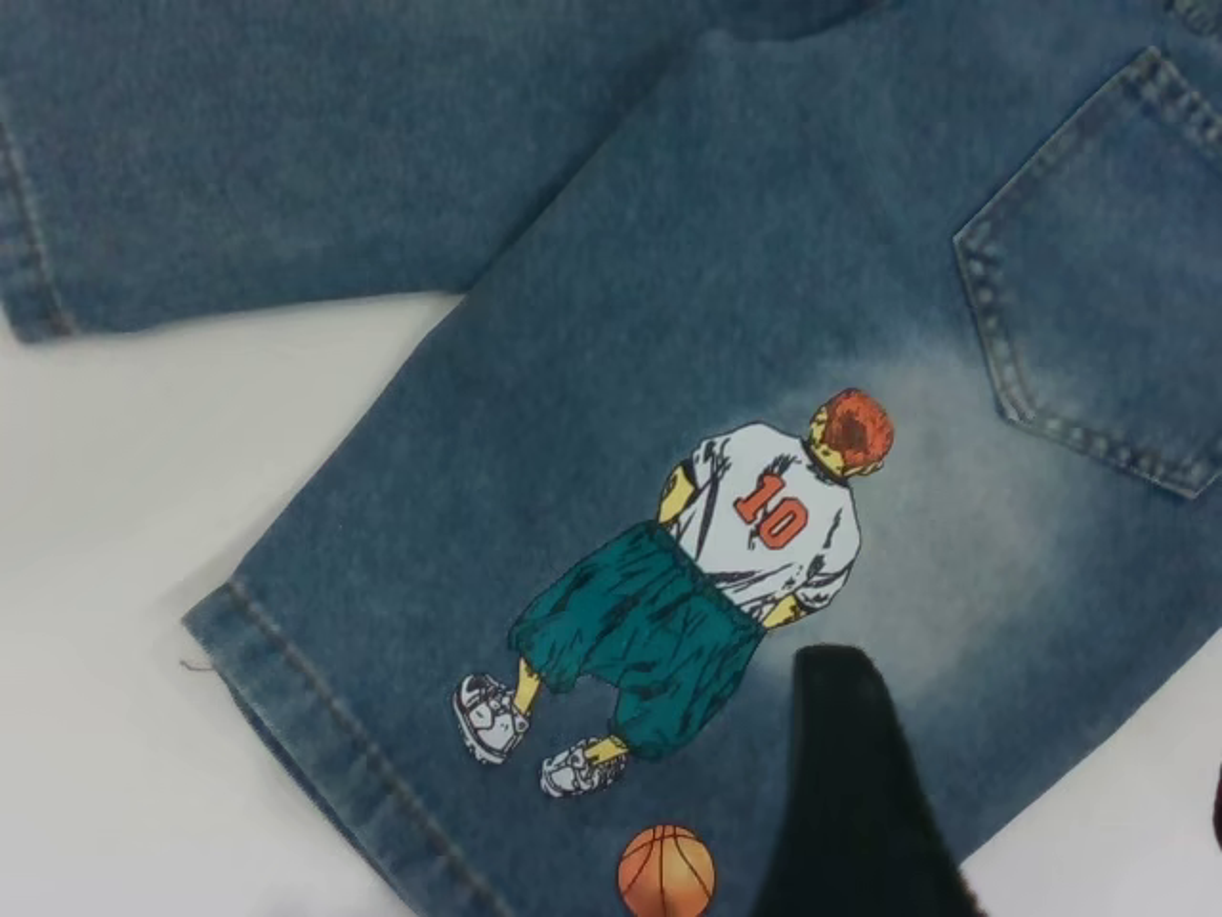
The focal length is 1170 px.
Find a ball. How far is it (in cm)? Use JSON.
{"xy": [669, 874], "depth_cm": 34.0}
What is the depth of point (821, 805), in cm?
9.2
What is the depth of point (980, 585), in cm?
36.8
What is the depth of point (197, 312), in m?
0.355
